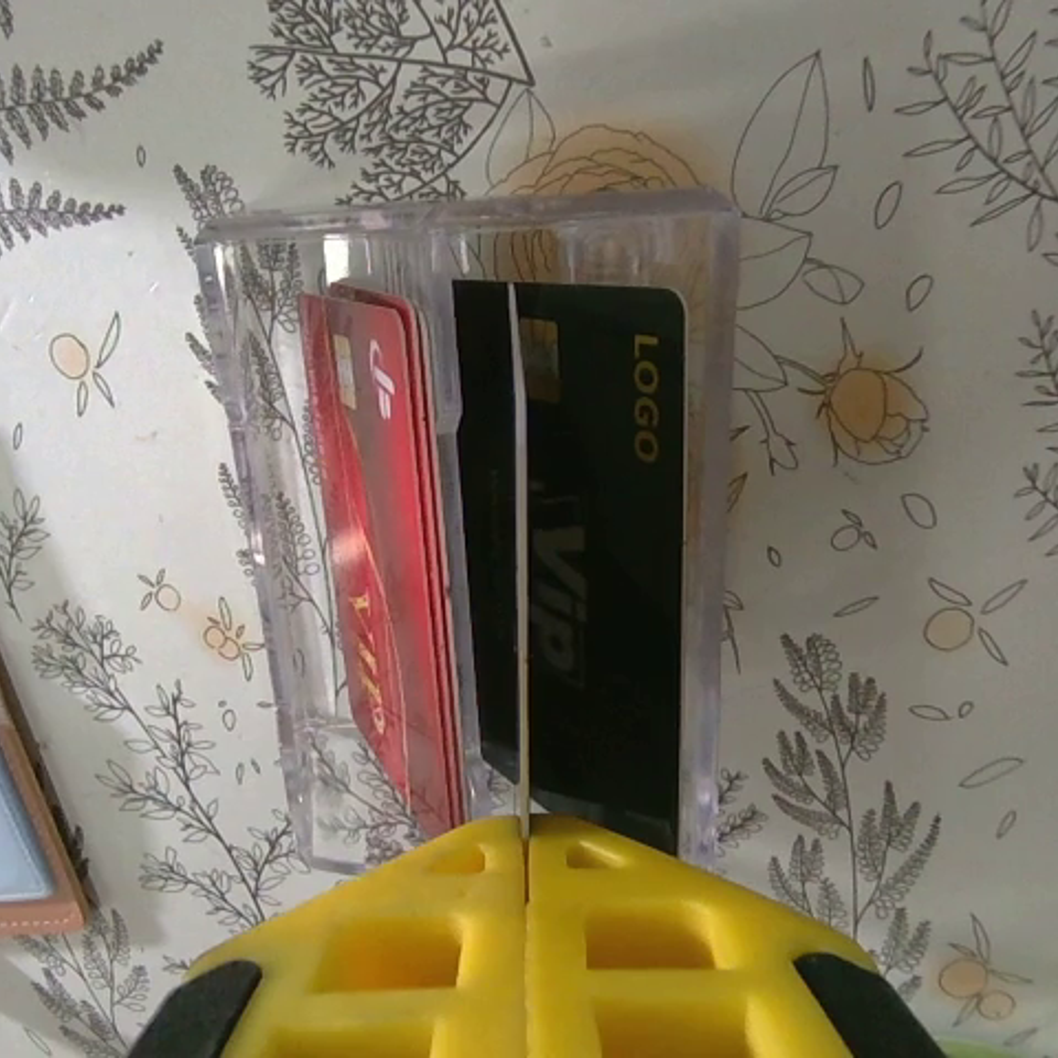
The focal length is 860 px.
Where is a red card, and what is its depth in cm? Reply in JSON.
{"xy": [358, 351], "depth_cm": 12.3}
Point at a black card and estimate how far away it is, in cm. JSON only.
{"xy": [602, 347], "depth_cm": 10.6}
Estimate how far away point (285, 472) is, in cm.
17.0
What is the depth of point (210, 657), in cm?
18.6
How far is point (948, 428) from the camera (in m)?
0.153
